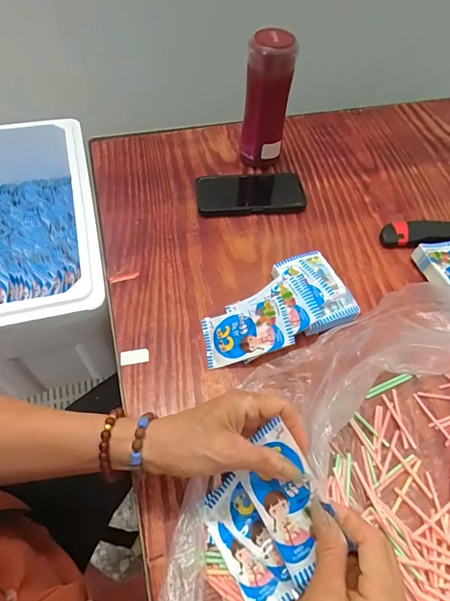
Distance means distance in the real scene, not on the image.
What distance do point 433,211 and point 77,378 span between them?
0.624 meters

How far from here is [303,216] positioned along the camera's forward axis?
0.591 m

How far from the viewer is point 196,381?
0.440 meters

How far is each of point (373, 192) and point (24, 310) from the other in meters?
0.553

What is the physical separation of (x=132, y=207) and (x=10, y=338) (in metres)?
0.259

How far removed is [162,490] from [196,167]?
1.652ft

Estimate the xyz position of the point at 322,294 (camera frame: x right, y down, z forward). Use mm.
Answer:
(118, -7, 468)

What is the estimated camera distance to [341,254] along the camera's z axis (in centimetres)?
55.7

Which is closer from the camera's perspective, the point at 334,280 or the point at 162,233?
the point at 334,280

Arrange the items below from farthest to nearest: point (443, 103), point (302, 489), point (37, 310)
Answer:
point (443, 103), point (37, 310), point (302, 489)

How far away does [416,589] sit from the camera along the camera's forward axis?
326 mm

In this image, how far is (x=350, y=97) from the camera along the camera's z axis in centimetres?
74.5

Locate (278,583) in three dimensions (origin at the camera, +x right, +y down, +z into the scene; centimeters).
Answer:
(4.5, 23.8, 32.5)

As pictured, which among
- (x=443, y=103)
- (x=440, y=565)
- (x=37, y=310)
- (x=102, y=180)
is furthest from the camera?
(x=443, y=103)

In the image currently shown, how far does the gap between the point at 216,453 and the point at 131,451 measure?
65 mm

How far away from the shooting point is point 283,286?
471 millimetres

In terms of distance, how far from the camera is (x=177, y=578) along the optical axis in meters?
0.313

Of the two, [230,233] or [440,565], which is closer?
[440,565]

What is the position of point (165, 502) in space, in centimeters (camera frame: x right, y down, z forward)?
(-5.8, 19.5, 37.3)

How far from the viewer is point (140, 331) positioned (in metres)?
0.474

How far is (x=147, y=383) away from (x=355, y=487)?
240 mm

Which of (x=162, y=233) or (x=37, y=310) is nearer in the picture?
(x=37, y=310)

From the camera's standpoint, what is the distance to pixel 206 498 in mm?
362
